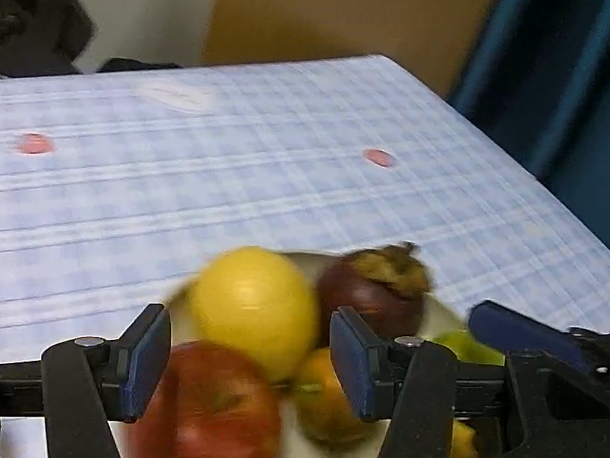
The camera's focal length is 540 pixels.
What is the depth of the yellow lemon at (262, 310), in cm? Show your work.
Physical span ≈ 5.7 cm
Endpoints: (202, 272), (313, 342)
Apparent span = √((313 - 202)² + (342 - 272)²) = 131 px
Depth = focal length × physical span / apparent span = 540 × 5.7 / 131 = 23.5 cm
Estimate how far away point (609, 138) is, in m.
0.458
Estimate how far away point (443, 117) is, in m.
0.523
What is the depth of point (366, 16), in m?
0.591
